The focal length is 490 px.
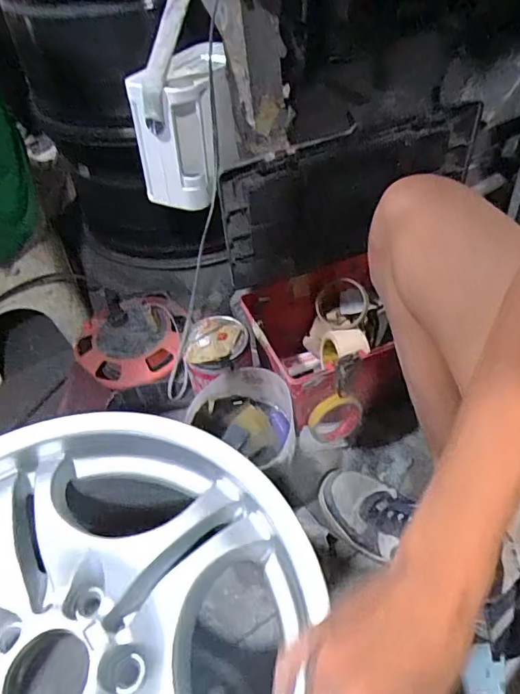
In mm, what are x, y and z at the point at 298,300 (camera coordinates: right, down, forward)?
(65, -79, 815)

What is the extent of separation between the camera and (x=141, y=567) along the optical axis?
43.9 centimetres

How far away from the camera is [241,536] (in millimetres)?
445

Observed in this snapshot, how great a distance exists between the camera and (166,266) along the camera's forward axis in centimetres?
104.8

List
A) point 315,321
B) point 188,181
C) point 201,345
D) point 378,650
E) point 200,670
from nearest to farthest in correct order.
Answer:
point 378,650
point 200,670
point 188,181
point 201,345
point 315,321

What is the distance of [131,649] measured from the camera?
1.349 feet

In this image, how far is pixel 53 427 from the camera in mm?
522

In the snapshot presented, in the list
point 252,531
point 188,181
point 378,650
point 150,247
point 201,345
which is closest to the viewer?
point 378,650

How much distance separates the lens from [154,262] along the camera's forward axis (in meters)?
1.049

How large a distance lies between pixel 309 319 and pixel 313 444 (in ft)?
0.708

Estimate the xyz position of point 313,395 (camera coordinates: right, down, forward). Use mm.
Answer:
(76, 68, 689)

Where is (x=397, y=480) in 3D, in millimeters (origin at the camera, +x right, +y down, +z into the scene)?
(202, 196, 716)

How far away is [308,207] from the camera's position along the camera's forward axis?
73.1cm

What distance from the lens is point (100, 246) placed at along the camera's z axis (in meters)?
1.095

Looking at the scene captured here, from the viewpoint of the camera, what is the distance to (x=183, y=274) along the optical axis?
1.055 m

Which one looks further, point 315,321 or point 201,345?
point 315,321

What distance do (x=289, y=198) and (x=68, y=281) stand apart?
40.8 cm

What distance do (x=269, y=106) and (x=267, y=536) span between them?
52.1 cm

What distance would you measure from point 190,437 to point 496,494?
0.297 m

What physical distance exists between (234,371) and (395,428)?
0.313m

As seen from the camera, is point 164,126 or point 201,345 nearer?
point 164,126

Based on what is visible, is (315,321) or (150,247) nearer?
(315,321)

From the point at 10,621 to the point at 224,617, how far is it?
0.829ft
